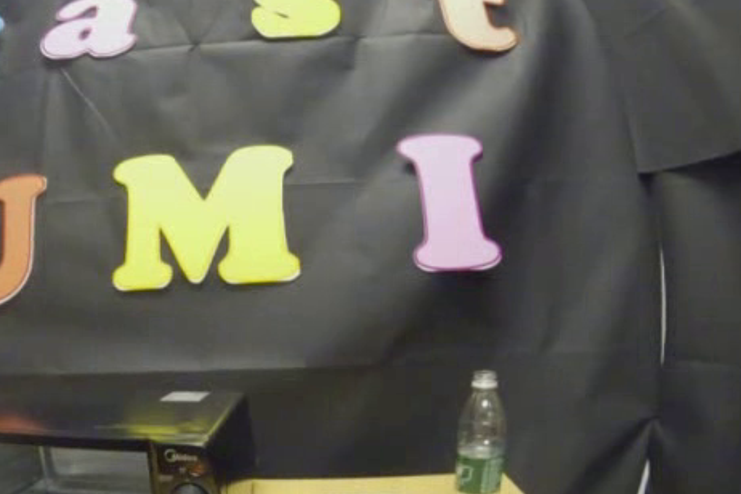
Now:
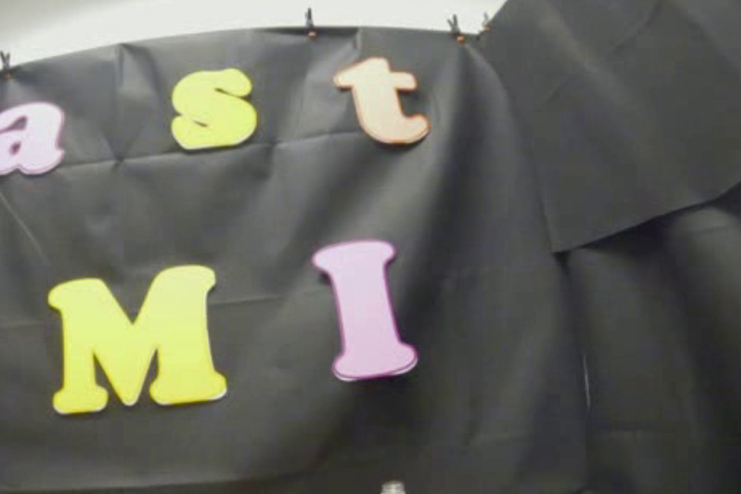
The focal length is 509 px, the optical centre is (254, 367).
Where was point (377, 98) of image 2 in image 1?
[464, 8]
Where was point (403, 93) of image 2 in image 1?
[490, 6]
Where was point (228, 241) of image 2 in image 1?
[307, 125]
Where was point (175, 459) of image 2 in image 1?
[241, 343]
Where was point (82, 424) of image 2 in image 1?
[143, 303]
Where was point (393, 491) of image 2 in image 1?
[485, 380]
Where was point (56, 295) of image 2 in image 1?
[123, 170]
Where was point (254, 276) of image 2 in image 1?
[334, 160]
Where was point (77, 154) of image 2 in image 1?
[150, 39]
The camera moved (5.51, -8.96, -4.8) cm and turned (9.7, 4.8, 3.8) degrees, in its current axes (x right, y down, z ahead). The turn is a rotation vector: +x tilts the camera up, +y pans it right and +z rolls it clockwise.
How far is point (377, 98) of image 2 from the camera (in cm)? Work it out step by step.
Match in image 1: (464, 8)
Lens distortion: too large to triangulate
Depth ~ 102.6 cm
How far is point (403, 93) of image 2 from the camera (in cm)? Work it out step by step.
Match in image 1: (490, 6)
Lens distortion: too large to triangulate
Depth ~ 102.8 cm
